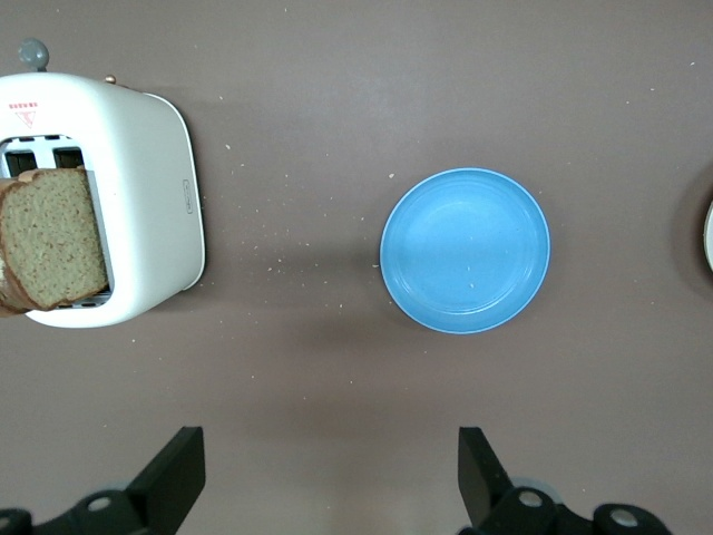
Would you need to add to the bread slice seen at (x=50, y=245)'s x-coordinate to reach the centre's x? yes
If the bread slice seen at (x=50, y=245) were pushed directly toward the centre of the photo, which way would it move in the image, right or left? right
